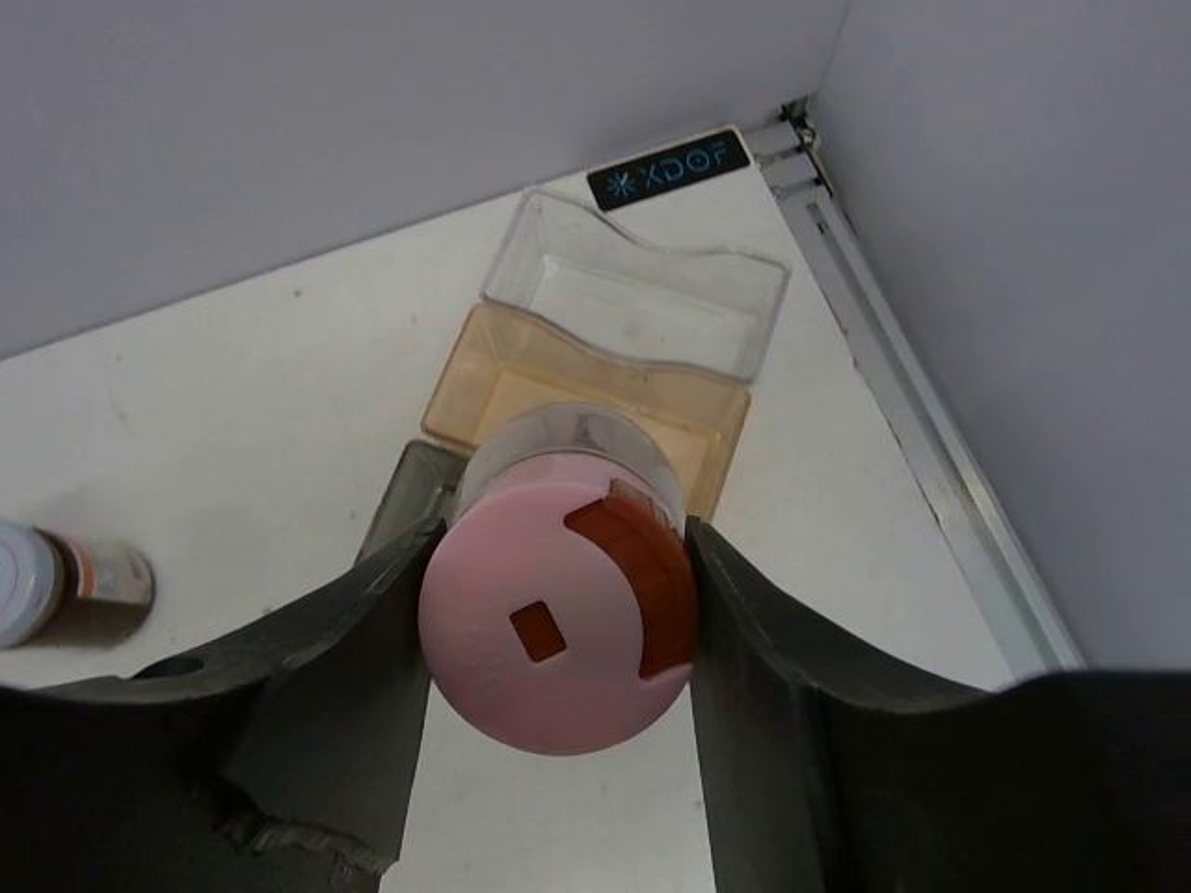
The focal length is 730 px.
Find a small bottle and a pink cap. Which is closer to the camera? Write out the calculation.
Small bottle: at (51, 572), depth: about 34.6 cm
Pink cap: at (555, 613), depth: about 11.4 cm
Compare the depths: 11.4 < 34.6
Closer to the camera: pink cap
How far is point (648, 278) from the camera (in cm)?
47.6
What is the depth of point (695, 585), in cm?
11.7
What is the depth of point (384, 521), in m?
0.376
